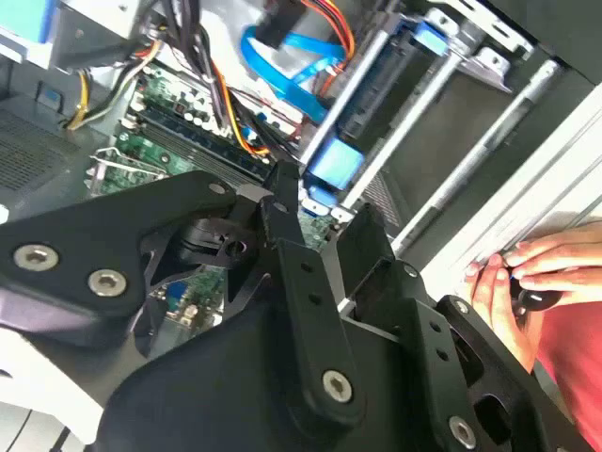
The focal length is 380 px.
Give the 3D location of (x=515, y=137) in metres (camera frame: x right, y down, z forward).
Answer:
(0.122, -0.048, 0.208)

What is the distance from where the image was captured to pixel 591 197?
40.2 cm

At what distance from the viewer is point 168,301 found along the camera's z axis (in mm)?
458

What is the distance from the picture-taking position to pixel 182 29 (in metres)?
0.26

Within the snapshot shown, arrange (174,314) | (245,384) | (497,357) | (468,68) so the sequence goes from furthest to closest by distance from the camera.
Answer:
(174,314)
(468,68)
(497,357)
(245,384)

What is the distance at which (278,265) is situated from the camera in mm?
86

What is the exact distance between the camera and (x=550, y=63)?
0.598ft

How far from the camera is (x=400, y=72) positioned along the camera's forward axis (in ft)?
0.68

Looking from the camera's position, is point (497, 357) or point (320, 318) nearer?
point (320, 318)

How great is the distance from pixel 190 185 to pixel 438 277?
42.0 cm

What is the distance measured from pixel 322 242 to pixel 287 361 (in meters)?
0.36

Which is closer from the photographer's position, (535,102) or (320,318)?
(320,318)

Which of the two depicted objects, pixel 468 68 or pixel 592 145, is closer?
pixel 468 68

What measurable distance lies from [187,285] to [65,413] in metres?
0.41

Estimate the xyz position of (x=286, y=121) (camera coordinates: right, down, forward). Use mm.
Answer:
(-12, -96, 350)

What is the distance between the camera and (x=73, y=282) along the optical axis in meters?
0.06

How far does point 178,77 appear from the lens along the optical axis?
340 millimetres

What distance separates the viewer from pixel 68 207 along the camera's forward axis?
76mm

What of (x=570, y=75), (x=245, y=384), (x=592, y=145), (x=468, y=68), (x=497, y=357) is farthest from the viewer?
(x=592, y=145)

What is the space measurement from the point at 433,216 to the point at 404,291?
15.0 centimetres

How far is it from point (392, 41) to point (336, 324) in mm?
181

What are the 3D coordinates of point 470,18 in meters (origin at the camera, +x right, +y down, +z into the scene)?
(0.082, -0.099, 0.177)

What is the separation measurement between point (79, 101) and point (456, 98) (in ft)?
1.12
